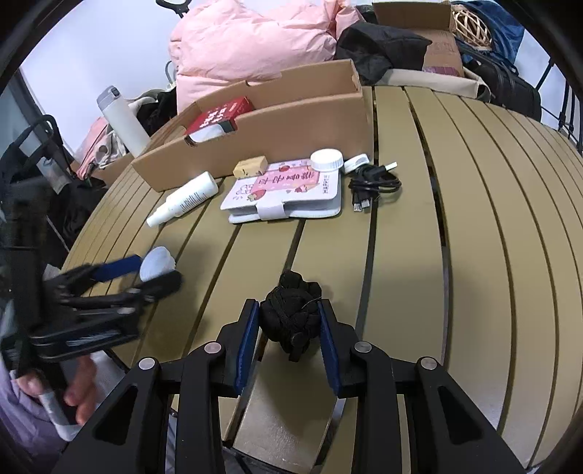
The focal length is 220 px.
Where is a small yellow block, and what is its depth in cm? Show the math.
Pixel: (251, 167)
Edge pixels: (232, 171), (268, 164)
Apparent size = √((268 - 232)² + (171 - 164)²) = 37 px
Actual size ≈ 3.7 cm
Distance from the camera = focal length · actual size / apparent size = 220 · 3.7 / 37 = 22.0 cm
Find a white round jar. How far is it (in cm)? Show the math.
Pixel: (327, 160)
Edge pixels: (310, 162), (343, 158)
Apparent size = √((343 - 310)² + (162 - 158)²) = 33 px
Actual size ≈ 2.9 cm
Distance from the camera = focal length · actual size / apparent size = 220 · 2.9 / 33 = 19.3 cm
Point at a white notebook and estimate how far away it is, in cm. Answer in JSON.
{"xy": [288, 193], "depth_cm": 17.6}
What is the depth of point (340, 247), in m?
0.162
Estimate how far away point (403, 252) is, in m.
0.144
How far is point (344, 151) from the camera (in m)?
0.201
